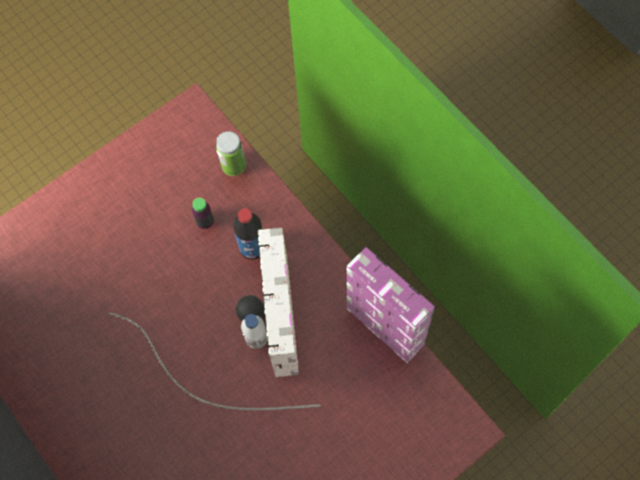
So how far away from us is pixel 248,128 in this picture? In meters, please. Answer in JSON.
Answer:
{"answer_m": 3.34}
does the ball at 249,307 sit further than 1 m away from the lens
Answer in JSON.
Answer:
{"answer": true}
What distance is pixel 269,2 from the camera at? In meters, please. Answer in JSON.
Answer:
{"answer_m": 3.53}
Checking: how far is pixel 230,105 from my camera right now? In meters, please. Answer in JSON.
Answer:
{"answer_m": 3.38}
